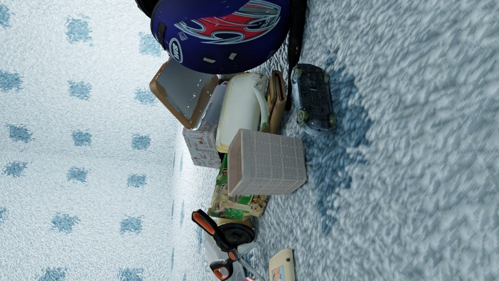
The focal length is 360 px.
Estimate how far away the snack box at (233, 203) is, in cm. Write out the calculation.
Opposite edges: (226, 154), (210, 216)
Real size ≈ 13.5 cm
Size in pixels = sqrt((226 - 210)^2 + (216 - 154)^2) = 64 px
Depth = focal length * real size / size in pixels = 360 * 13.5 / 64 = 75.9 cm
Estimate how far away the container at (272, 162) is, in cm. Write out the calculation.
Opposite edges: (227, 162), (305, 162)
Real size ≈ 12.8 cm
Size in pixels = 305 - 227 = 78 px
Depth = focal length * real size / size in pixels = 360 * 12.8 / 78 = 59.1 cm
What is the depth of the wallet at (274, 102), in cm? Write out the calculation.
Opposite edges: (276, 70), (275, 134)
Real size ≈ 12.3 cm
Size in pixels = sqrt((276 - 275)^2 + (134 - 70)^2) = 64 px
Depth = focal length * real size / size in pixels = 360 * 12.3 / 64 = 69.2 cm
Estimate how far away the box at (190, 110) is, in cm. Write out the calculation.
Opposite edges: (161, 66), (220, 166)
Real size ≈ 26.2 cm
Size in pixels = sqrt((220 - 161)^2 + (166 - 66)^2) = 116 px
Depth = focal length * real size / size in pixels = 360 * 26.2 / 116 = 81.3 cm
